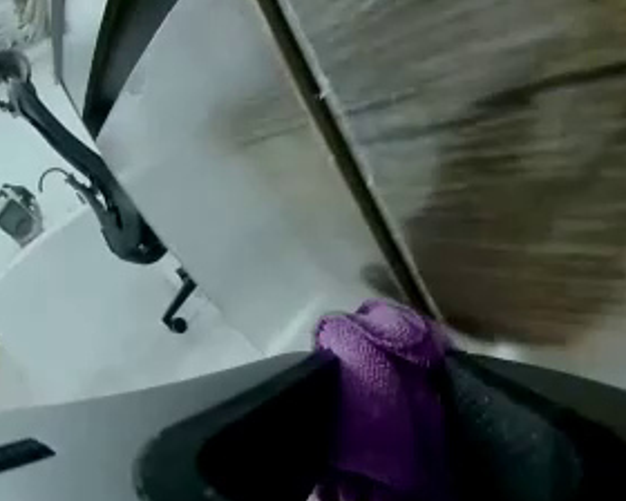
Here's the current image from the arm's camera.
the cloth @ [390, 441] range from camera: 9.6 cm
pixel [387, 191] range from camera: 8.2 cm
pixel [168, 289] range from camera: 166.1 cm
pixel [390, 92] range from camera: 6.0 cm
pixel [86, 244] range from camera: 136.1 cm
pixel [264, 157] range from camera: 11.2 cm
